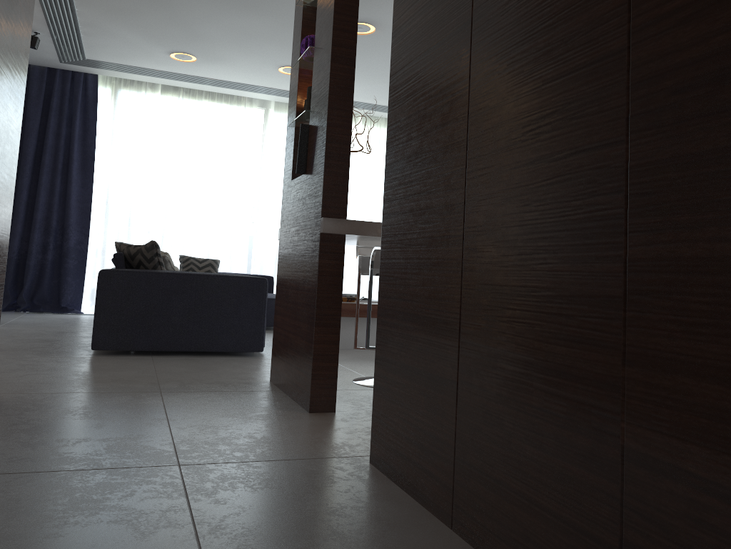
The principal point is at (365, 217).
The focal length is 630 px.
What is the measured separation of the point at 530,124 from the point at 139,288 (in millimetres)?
3091

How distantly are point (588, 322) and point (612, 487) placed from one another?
0.24 m

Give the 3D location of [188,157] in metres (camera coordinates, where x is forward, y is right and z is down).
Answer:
(7.21, -2.02, -0.69)

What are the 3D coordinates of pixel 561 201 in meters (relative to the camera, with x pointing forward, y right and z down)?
(1.11, 0.34, -0.03)

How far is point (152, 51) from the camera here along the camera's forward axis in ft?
19.6

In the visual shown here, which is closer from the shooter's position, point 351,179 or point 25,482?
point 25,482

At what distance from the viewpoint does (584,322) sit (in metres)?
1.03

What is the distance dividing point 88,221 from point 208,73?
2020 millimetres

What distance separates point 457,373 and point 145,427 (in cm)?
121

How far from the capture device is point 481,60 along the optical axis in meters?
1.41

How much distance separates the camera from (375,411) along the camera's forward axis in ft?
5.95

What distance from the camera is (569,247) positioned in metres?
1.08

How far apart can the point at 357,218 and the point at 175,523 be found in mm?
6497

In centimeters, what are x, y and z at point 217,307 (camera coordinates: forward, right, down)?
(390, -92, 55)

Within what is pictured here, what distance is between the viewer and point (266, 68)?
248 inches

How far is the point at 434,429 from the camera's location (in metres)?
1.47

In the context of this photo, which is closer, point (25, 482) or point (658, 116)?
point (658, 116)

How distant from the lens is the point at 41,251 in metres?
6.54

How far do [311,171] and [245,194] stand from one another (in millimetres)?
4820

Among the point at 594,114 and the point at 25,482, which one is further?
the point at 25,482

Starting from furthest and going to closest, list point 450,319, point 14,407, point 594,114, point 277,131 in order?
point 277,131
point 14,407
point 450,319
point 594,114

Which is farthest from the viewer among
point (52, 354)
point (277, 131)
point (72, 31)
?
point (277, 131)

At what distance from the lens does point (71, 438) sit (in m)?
1.91
